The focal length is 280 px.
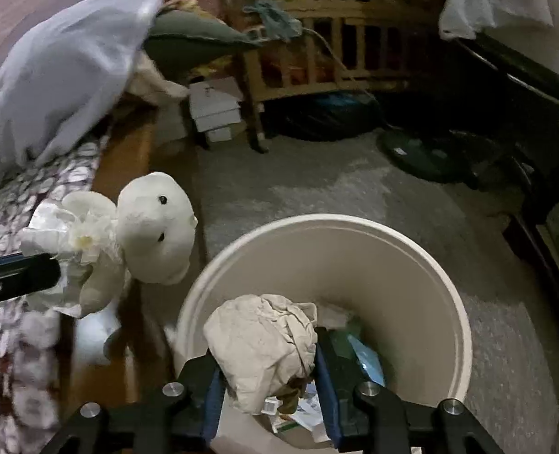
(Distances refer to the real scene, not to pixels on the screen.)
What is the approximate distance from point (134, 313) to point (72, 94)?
0.966ft

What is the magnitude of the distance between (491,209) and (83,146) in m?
1.082

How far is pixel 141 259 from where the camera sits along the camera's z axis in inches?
5.19

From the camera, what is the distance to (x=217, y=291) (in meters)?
0.270

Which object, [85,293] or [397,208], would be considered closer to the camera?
[85,293]

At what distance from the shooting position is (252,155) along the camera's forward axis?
40.04 inches

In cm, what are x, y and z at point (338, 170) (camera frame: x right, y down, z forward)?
(19.8, -19.1, 92.2)

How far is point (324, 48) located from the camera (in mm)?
796

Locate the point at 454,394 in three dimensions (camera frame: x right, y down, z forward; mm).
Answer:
(147, 129, 167)

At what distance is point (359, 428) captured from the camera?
59 millimetres

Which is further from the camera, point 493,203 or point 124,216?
point 493,203

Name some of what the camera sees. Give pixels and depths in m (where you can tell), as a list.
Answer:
- bin (448, 288): 0.231 m
- pale blue blanket (50, 77)
- wooden crib (324, 50): 0.805 m
- crumpled off-white paper ball (265, 333): 0.092 m
- patterned cover (4, 352)

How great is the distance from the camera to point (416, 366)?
27.0cm

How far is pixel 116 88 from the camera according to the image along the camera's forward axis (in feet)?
0.899

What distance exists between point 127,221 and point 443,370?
279mm

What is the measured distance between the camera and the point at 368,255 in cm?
31.1

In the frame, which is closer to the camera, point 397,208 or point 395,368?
point 395,368

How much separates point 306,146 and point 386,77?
42.0 cm
